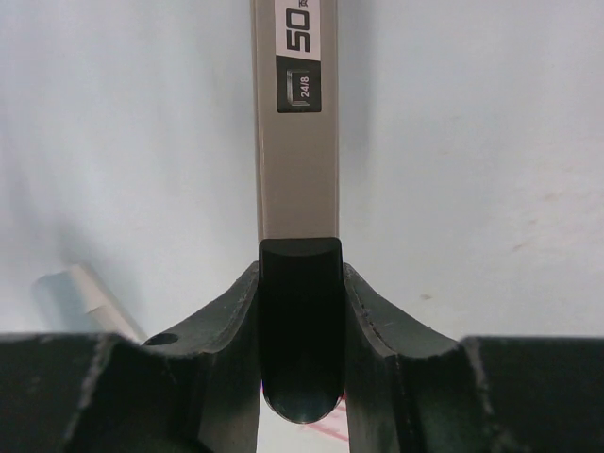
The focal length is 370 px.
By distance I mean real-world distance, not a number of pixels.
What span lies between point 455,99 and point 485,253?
0.085 m

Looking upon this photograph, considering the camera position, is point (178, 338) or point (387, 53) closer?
point (178, 338)

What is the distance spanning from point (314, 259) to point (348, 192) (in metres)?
0.112

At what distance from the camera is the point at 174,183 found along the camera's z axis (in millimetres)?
262

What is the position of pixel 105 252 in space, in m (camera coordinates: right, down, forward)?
(-0.164, 0.025, 0.304)

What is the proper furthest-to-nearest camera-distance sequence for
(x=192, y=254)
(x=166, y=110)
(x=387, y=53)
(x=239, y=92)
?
(x=192, y=254) > (x=166, y=110) > (x=239, y=92) > (x=387, y=53)

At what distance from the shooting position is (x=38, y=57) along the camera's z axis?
0.271 m

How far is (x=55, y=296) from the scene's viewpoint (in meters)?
0.340

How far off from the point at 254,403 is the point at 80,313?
11.52 inches

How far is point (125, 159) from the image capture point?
0.270 metres

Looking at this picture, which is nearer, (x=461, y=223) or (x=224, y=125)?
(x=461, y=223)

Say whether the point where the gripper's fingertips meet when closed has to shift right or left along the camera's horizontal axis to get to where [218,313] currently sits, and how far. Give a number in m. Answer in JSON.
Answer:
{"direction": "left", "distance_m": 0.020}

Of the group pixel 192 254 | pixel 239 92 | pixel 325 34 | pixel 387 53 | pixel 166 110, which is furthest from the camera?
pixel 192 254

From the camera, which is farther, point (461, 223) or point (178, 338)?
point (461, 223)

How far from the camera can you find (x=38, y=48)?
0.269 m

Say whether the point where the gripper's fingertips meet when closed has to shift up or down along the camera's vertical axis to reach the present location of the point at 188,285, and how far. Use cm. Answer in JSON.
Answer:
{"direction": "down", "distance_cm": 3.1}

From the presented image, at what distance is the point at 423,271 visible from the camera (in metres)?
0.219

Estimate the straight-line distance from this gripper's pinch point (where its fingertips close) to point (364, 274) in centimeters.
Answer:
9.3

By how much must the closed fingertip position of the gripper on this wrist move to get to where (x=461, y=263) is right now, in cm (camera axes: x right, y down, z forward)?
(9.1, 0.7, 6.2)

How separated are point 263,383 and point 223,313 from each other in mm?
43

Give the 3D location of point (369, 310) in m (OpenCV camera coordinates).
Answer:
(0.016, 0.022, 0.094)

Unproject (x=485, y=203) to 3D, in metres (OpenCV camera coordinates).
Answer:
(0.097, -0.010, 0.198)

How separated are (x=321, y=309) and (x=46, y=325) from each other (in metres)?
0.355

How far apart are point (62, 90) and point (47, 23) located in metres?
0.044

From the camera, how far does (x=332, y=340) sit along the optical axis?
0.120 meters

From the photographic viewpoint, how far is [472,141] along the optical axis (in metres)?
0.193

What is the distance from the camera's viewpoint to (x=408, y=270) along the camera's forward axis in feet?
0.729
